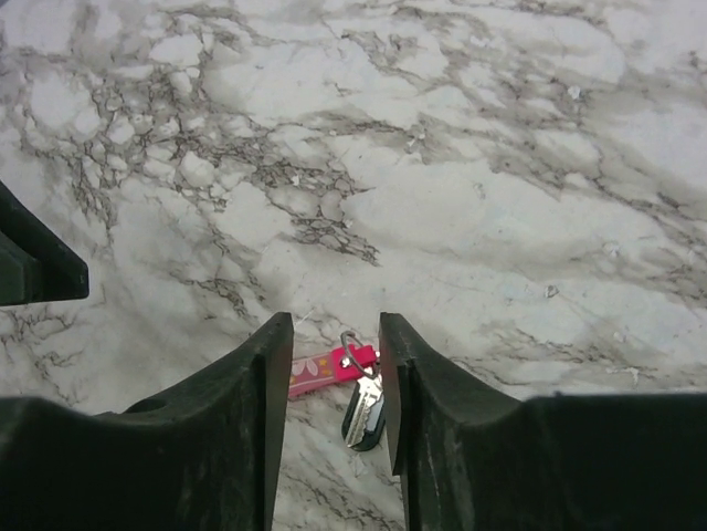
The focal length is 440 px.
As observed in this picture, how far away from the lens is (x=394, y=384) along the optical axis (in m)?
0.105

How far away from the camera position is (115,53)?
41.3cm

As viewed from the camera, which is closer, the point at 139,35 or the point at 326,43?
the point at 326,43

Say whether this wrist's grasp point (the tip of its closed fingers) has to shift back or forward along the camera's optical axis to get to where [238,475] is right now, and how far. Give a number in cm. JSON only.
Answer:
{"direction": "back", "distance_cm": 7.5}

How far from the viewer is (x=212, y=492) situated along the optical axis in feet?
0.209

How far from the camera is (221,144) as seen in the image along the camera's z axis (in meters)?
0.340

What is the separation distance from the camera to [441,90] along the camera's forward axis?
323 millimetres

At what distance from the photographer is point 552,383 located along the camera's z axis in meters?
0.229

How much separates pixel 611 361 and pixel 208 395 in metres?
0.221

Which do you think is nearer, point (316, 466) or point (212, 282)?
point (316, 466)

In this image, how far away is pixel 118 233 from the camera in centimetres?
32.3

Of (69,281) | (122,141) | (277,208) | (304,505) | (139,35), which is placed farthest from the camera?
(139,35)

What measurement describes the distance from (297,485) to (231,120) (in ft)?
0.892

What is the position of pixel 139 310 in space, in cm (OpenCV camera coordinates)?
(-14.6, 2.9, 29.3)

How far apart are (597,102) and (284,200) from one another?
0.740 feet

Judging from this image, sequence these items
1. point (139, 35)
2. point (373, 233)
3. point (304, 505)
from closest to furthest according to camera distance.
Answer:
point (304, 505)
point (373, 233)
point (139, 35)

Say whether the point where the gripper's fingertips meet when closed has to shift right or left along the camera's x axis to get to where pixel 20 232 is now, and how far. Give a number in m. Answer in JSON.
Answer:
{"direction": "left", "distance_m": 0.110}

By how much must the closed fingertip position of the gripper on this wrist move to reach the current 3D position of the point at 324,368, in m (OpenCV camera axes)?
(-0.011, 0.039, 0.095)

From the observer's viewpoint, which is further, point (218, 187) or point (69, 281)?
point (218, 187)

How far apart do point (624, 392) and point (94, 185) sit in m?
0.394

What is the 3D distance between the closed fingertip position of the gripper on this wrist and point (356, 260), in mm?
132

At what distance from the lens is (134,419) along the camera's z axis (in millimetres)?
65

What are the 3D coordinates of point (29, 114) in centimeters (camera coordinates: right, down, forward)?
(-30.3, -14.2, 39.9)

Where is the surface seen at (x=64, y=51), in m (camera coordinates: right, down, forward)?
(-0.291, -0.216, 0.430)

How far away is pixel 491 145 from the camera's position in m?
0.296

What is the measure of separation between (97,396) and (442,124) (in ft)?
0.962

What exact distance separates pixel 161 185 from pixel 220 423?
309 mm
